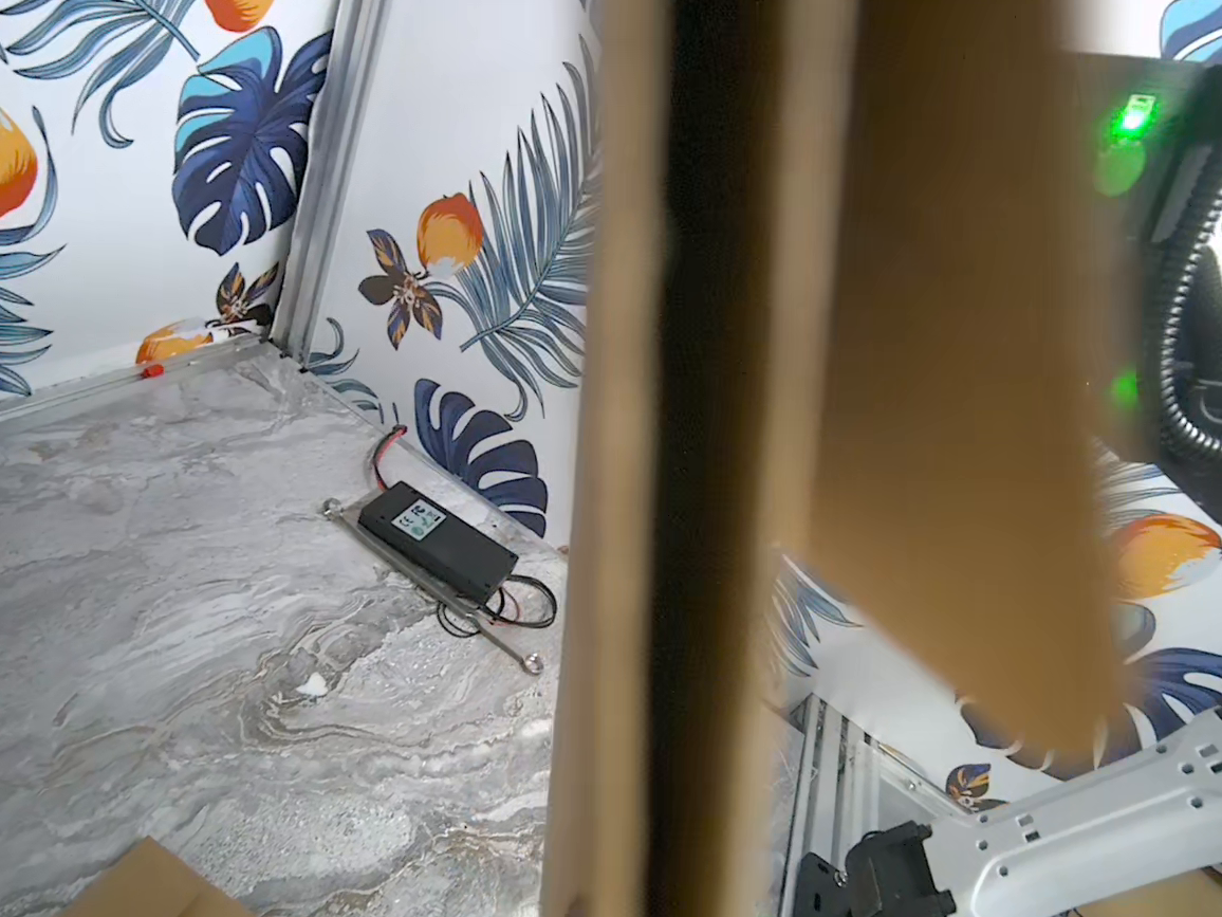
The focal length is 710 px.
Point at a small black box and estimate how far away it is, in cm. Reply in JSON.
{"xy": [407, 520], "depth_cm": 66.8}
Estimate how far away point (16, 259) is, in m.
0.540
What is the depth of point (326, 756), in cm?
49.5
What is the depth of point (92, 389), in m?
0.623
